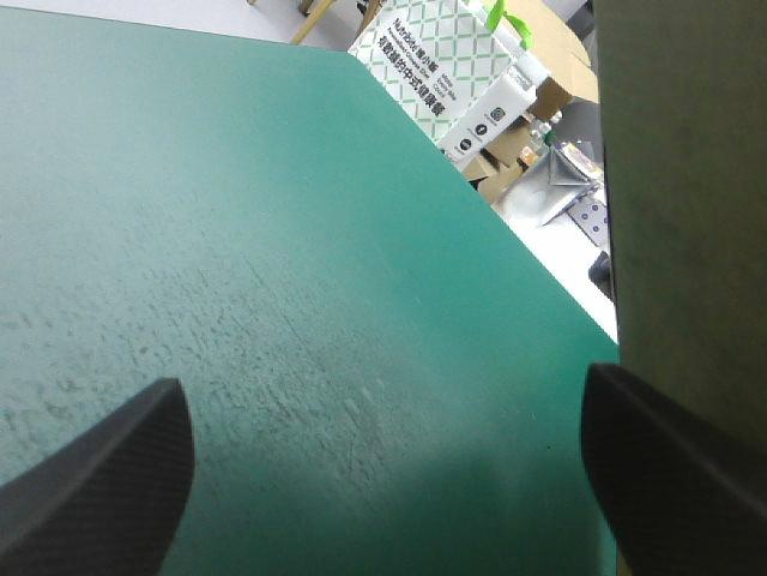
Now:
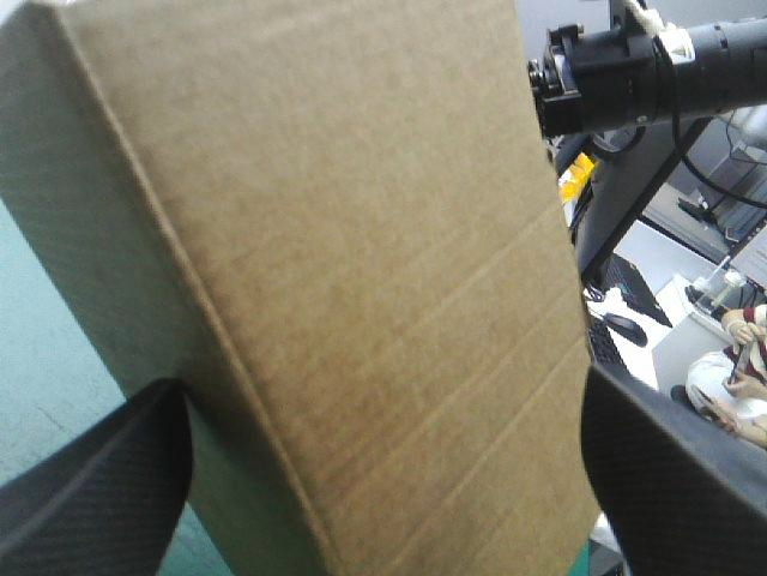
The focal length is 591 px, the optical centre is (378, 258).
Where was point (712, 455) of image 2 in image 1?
on the gripper
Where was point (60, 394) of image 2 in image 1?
[264, 258]
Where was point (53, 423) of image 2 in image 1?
[258, 280]
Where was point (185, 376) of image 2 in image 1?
moved
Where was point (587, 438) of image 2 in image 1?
on the gripper
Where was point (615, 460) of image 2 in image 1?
on the gripper
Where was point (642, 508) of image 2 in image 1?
on the gripper
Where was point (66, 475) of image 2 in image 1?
on the gripper
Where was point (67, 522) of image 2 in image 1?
on the gripper
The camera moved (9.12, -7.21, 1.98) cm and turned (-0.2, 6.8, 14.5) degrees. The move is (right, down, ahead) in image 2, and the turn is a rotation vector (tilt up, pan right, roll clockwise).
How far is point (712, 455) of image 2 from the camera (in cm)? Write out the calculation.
Match in image 1: it moves with the camera, so can't triangulate
Depth by eye ≈ 8.2 cm
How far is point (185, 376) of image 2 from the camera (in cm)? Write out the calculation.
Match in image 1: it moved, so can't triangulate
Depth by eye ≈ 11.6 cm
